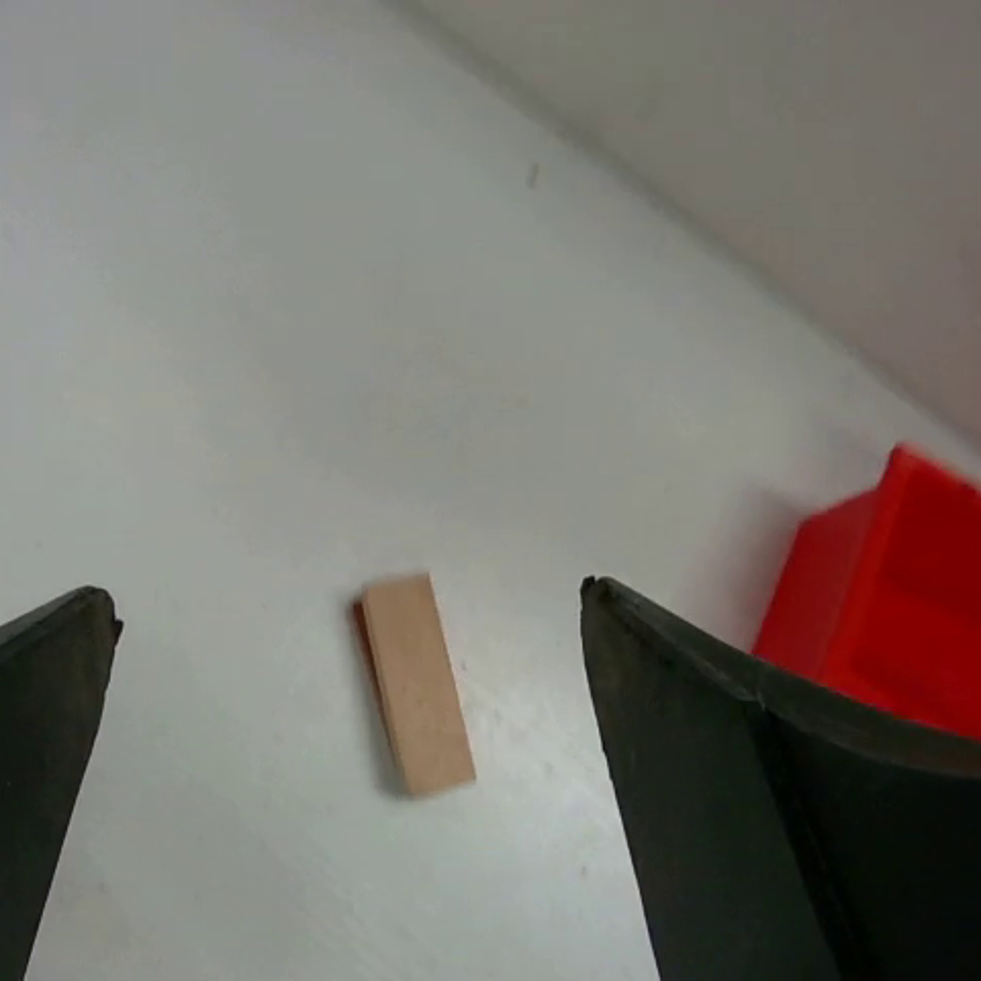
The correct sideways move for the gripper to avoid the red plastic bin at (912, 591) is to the left.
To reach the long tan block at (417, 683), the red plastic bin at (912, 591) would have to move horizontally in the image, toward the left.
